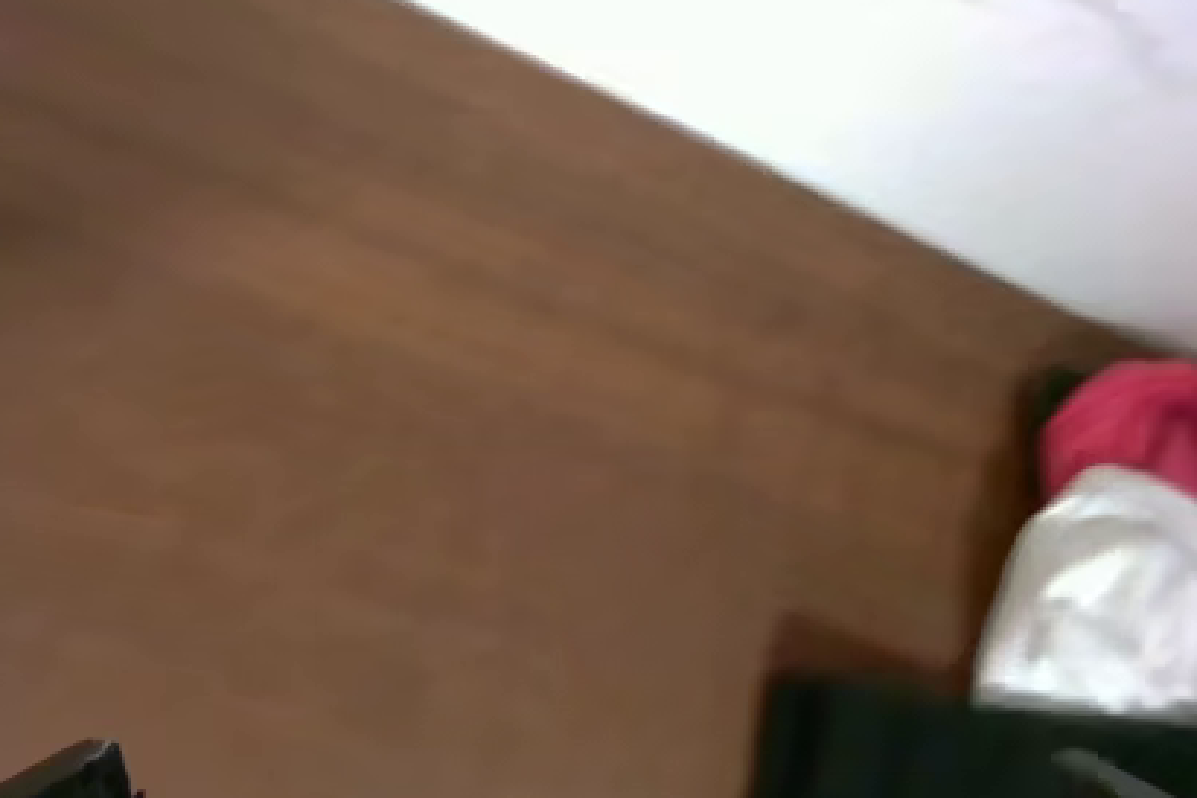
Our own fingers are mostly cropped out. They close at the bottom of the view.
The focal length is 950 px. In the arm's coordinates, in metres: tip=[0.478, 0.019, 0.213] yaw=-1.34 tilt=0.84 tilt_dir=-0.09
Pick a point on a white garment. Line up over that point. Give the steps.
White garment: at (1140, 604)
Where the gripper would land: (337, 796)
Gap right in the picture ≈ 0.298 m
Gap up in the picture ≈ 0.073 m
Picture right, in the arm's axes = (cos(yaw), sin(yaw)) = (cos(-1.34), sin(-1.34)) = (0.229, -0.973)
Picture up, in the arm's axes = (-sin(yaw), cos(yaw)) = (0.973, 0.229)
Move = gap right × picture right + gap up × picture up = 0.298 × (0.229, -0.973) + 0.073 × (0.973, 0.229) = (0.139, -0.273) m
Goal = tip + move = (0.478, 0.019) + (0.139, -0.273) = (0.617, -0.254) m
Distance to move = √(0.139² + (-0.273)²) = 0.306 m
Lined up before moving (within 0.02 m)? 0.306 ≥ 0.02, so no
